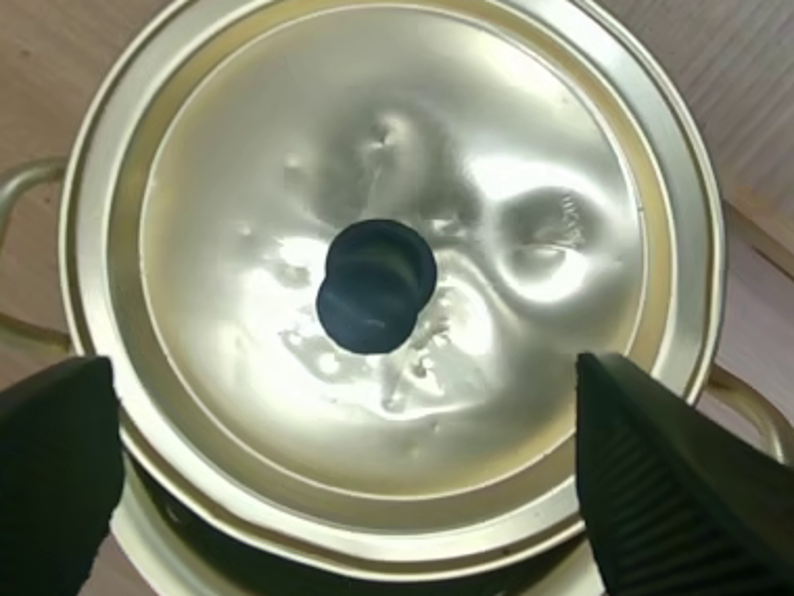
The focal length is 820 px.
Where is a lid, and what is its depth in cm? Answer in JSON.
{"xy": [383, 176], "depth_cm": 20.4}
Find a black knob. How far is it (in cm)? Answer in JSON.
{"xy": [379, 285], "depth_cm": 18.1}
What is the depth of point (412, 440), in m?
0.207
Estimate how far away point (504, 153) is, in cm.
20.2
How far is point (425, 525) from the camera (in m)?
0.209
